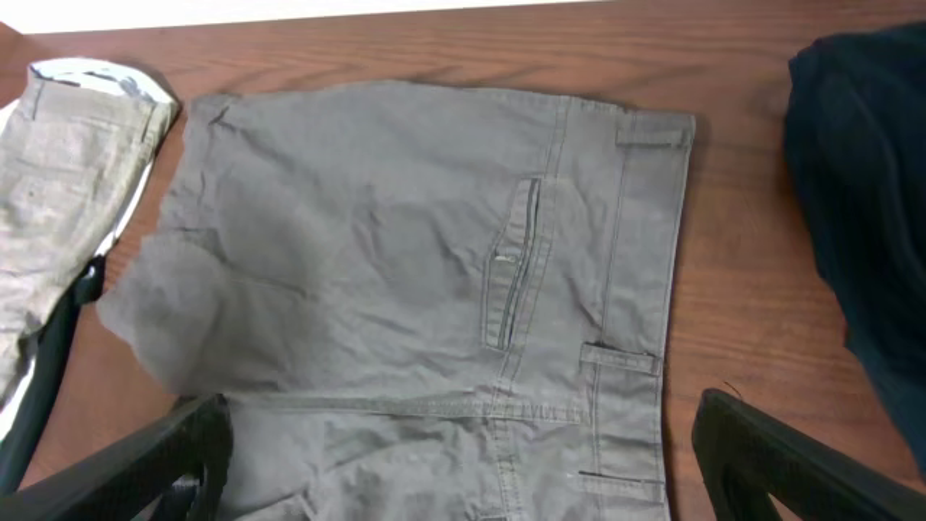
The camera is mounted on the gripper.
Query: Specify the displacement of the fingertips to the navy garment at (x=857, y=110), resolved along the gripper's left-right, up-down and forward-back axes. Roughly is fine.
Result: Right 8in, up 2in and forward 8in.
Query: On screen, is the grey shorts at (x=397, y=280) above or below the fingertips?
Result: Above.
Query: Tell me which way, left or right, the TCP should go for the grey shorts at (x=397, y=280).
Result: Left.
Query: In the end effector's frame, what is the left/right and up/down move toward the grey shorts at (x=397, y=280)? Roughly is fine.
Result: Left 2in and down 4in.
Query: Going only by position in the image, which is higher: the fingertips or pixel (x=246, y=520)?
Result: The fingertips.
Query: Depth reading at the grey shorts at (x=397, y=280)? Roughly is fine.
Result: 15in.
